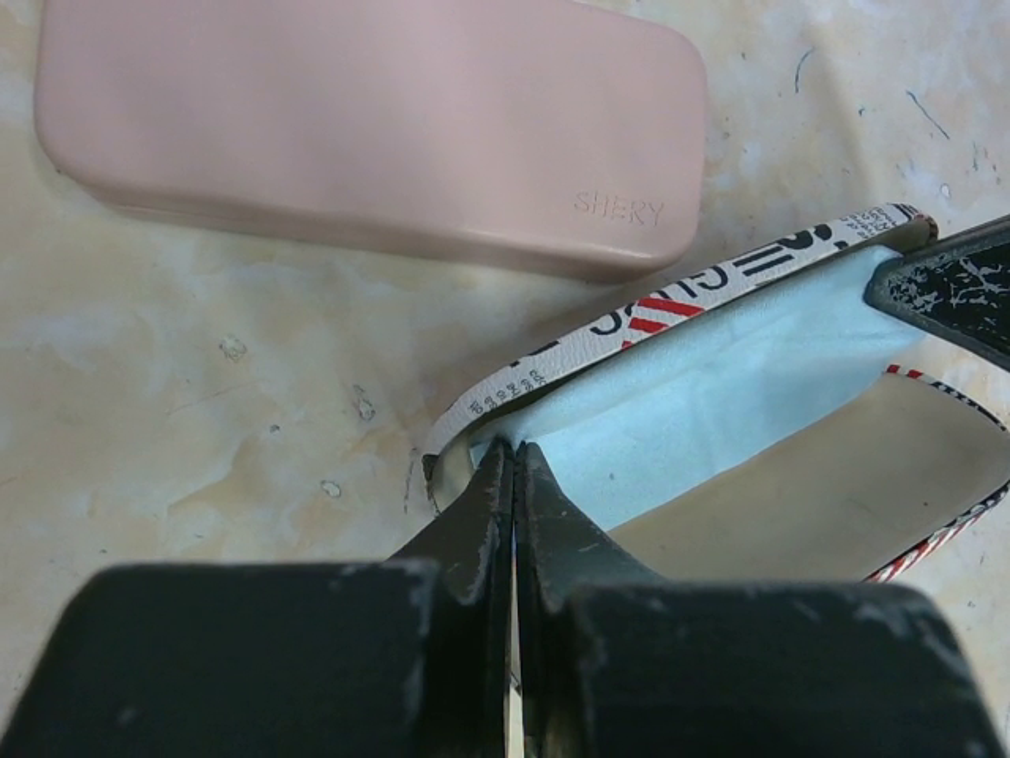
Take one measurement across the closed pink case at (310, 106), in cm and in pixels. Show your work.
True size ≈ 16.0 cm
Opposite edges: (38, 72), (702, 155)
Size in pixels = sqrt((702 - 38)^2 + (155 - 72)^2) = 669 px
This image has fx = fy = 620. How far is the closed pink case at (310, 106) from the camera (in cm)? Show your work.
Depth = focal length * true size / size in pixels = 620 * 16.0 / 669 = 14.8 cm
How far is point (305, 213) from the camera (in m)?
0.147
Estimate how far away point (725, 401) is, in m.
0.180
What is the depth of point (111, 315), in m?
0.161
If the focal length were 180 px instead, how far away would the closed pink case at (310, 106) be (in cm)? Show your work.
Depth = focal length * true size / size in pixels = 180 * 16.0 / 669 = 4.3 cm
